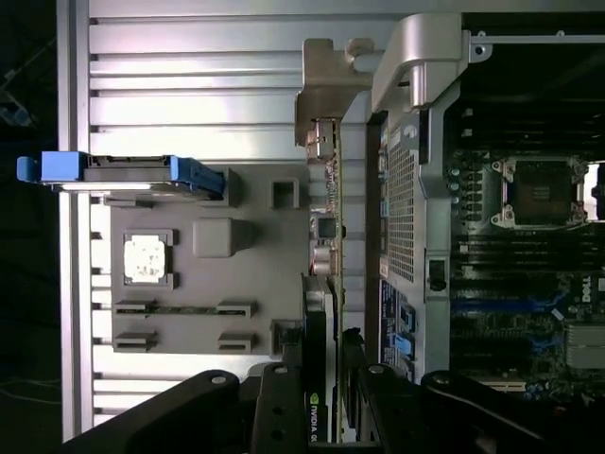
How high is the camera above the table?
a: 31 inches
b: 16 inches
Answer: b
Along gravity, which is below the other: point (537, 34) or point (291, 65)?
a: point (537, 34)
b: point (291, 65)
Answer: b
